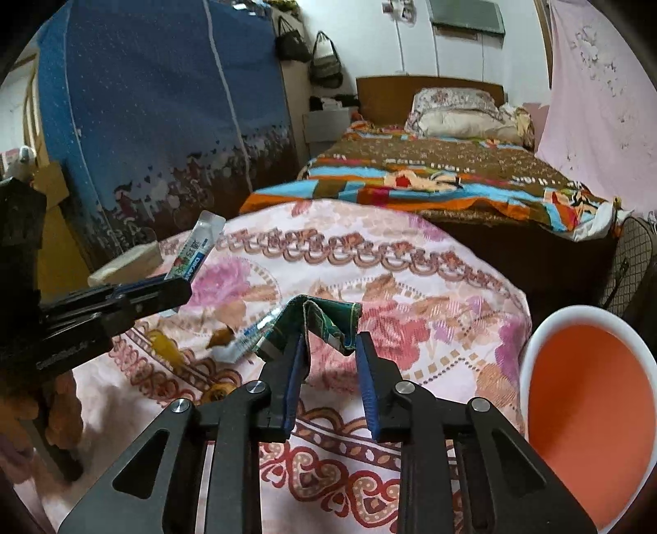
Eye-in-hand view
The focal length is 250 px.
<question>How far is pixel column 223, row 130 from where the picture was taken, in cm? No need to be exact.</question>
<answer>99 cm</answer>
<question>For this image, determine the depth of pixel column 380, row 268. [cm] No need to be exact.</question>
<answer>21 cm</answer>
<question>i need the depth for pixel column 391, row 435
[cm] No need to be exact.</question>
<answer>6 cm</answer>
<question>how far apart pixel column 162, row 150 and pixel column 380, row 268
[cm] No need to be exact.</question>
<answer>95 cm</answer>
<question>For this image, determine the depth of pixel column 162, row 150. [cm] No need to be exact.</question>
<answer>72 cm</answer>
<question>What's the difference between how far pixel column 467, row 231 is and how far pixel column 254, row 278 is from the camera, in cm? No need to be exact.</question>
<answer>29 cm</answer>
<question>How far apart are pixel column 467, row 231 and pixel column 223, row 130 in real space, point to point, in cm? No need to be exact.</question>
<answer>111 cm</answer>
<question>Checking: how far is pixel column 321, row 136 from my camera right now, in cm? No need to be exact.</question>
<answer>194 cm</answer>
